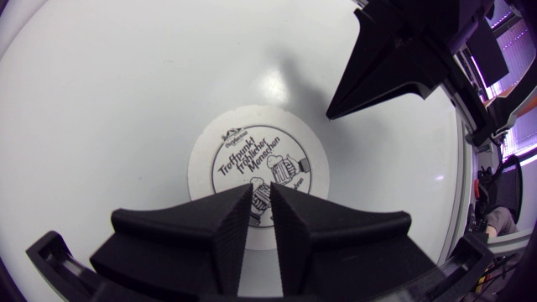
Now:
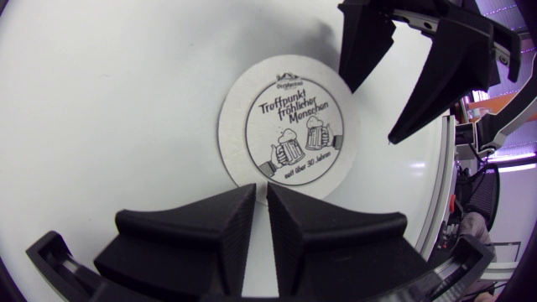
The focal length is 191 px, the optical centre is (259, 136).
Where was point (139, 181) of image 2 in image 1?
[202, 140]
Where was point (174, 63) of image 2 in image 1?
[229, 56]
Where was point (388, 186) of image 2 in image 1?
[412, 164]
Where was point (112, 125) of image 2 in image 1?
[179, 96]
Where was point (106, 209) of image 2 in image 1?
[164, 166]
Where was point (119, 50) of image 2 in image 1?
[182, 45]
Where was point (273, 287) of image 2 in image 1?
hidden
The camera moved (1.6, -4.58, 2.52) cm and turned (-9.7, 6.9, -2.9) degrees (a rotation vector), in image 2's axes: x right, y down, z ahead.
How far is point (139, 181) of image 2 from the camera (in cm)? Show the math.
Match in image 1: (202, 140)
Lens distortion: too large to triangulate
Depth ~ 9.1 cm
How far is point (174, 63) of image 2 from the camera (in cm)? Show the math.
Match in image 1: (229, 56)
Lens distortion: too large to triangulate
Depth ~ 10.5 cm
